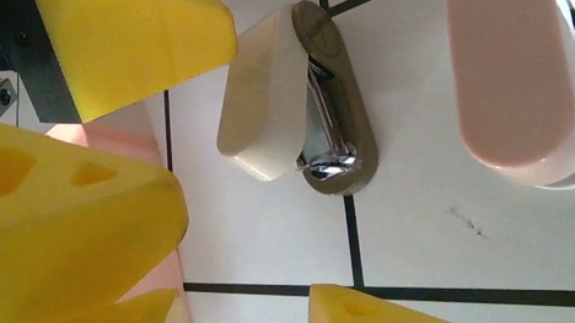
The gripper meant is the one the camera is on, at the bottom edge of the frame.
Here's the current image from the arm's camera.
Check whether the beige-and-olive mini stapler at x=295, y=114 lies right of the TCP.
yes

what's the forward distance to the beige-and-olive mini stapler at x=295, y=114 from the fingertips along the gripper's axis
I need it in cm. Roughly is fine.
6 cm

